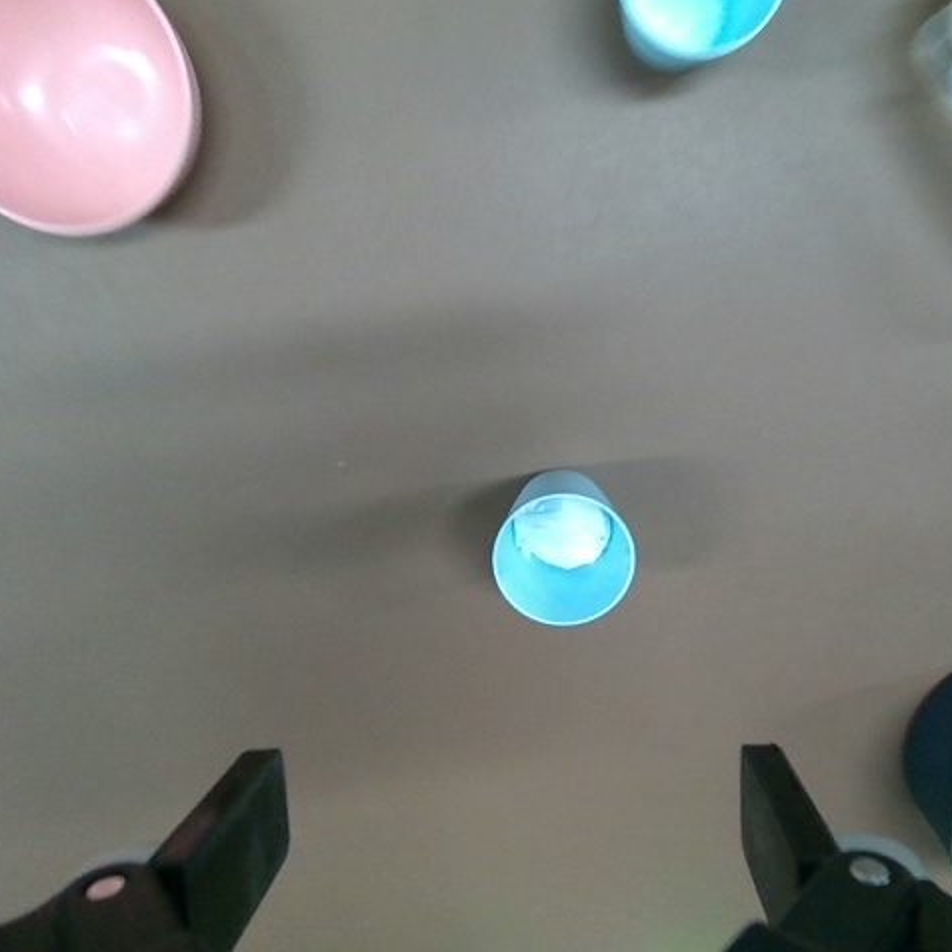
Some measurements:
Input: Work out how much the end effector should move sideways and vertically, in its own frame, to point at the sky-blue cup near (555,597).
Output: 0.7 centimeters right / 4.5 centimeters down
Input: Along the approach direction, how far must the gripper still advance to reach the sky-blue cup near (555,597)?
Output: 28.6 centimeters
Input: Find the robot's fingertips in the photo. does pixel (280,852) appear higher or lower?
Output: lower
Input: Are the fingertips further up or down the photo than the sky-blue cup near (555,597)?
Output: down
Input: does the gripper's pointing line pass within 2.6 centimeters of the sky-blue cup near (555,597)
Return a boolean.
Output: false
